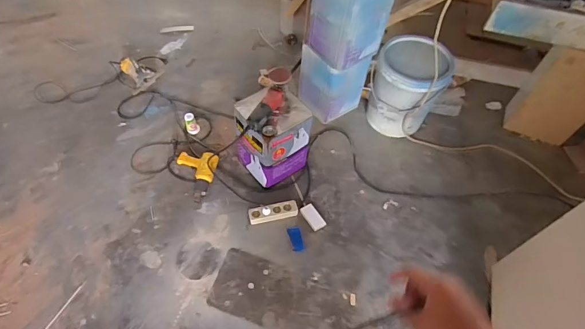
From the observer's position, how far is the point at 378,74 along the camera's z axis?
168.3cm

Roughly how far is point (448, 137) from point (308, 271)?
99.1 centimetres

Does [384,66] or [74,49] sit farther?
[74,49]

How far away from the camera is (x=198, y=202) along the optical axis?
5.110 feet

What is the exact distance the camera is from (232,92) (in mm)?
2024

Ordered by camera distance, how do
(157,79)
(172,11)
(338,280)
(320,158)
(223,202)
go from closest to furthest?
1. (338,280)
2. (223,202)
3. (320,158)
4. (157,79)
5. (172,11)

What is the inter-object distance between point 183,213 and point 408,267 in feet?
3.025

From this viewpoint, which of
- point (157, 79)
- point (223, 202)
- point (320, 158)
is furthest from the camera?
point (157, 79)

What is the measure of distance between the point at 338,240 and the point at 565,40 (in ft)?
3.657

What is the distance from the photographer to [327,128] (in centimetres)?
185.7

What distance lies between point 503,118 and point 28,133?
2.361m

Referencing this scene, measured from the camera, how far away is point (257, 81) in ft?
6.682

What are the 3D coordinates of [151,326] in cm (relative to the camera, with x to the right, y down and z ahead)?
(-50.4, 57.6, 130.3)

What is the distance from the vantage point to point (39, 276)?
137.3 centimetres

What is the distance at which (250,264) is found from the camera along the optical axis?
1435 millimetres

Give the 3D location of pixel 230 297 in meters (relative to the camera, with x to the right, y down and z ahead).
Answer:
(-0.226, 0.483, 1.350)

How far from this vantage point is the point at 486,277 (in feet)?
4.876

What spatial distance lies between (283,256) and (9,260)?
1.087m

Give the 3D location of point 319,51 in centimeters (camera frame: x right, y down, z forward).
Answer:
(11.1, -48.3, 163.2)

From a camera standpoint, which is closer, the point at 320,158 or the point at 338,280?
the point at 338,280

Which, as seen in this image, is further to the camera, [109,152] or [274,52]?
[274,52]

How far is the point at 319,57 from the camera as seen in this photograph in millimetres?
1664

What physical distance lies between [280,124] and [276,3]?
1.334 metres
